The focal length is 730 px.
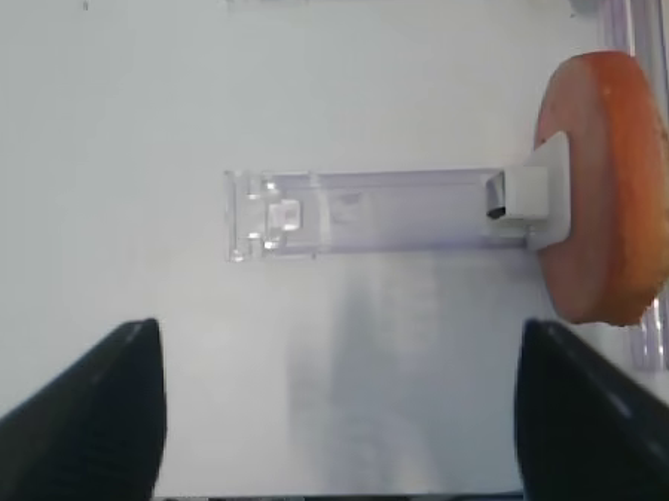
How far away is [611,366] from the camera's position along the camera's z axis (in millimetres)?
98

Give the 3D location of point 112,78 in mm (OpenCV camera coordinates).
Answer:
(-97, -75, 312)

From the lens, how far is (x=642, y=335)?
1.003 ft

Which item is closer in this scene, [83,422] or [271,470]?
[83,422]

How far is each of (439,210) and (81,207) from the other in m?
0.15

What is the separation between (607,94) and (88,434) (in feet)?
0.60

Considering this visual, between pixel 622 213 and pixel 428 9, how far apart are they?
0.14 m

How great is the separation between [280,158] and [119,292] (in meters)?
0.09

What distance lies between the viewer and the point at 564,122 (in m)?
0.25

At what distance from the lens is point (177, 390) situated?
30.6 cm

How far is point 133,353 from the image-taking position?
10.5 cm

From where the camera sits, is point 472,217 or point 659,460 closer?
point 659,460

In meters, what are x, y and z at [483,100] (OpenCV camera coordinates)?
(0.064, -0.065, 0.309)

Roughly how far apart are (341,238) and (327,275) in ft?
0.05

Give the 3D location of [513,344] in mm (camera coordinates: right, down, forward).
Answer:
(73, 38, 304)

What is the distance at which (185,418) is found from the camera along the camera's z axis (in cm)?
30.5

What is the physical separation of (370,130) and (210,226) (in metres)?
0.08

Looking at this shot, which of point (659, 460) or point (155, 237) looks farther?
point (155, 237)

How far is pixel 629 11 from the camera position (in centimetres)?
31.0

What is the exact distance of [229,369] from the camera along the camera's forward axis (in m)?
0.30

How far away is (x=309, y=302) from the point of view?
12.06 inches
